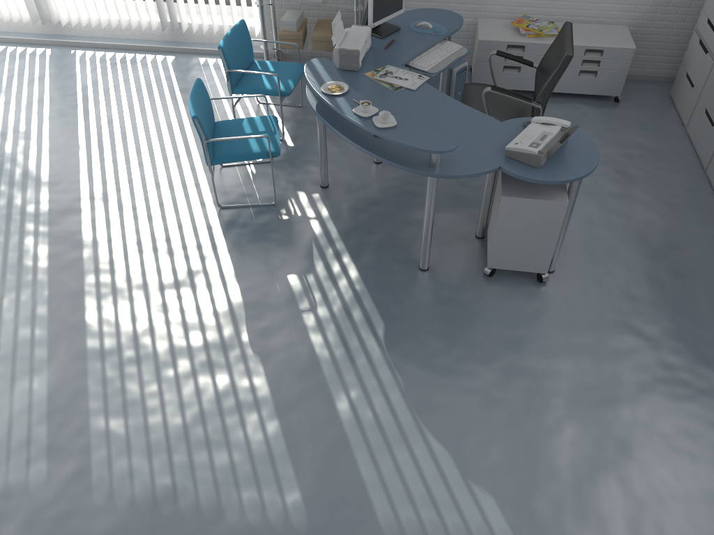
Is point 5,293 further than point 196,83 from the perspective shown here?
No

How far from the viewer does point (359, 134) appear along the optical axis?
11.4 ft

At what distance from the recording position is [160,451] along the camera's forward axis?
2.91m

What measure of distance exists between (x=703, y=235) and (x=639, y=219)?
40 cm

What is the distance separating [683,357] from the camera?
3.29 meters

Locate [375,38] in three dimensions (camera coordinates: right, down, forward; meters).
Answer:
(0.13, -1.61, 4.36)

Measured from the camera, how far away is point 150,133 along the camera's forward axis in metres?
4.88

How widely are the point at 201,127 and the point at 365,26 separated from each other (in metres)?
1.33

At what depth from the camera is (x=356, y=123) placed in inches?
130

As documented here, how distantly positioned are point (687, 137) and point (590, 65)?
947mm

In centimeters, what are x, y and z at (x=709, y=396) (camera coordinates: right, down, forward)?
(178, 65, 312)

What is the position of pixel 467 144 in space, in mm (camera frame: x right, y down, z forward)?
(606, -675, 3391)

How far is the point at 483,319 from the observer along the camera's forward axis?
3486mm

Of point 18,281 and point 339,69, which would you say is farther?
point 339,69

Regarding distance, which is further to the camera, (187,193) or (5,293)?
(187,193)

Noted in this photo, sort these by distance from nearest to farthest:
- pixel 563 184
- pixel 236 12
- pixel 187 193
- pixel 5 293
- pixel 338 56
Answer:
pixel 563 184
pixel 5 293
pixel 338 56
pixel 187 193
pixel 236 12

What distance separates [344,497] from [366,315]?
3.52 feet

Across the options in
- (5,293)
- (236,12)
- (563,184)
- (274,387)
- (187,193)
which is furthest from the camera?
(236,12)

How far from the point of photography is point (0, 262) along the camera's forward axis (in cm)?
383

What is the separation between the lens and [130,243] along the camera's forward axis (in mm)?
3950

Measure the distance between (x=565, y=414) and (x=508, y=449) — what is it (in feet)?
1.19

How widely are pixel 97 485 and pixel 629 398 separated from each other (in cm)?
258

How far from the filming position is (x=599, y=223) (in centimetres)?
408
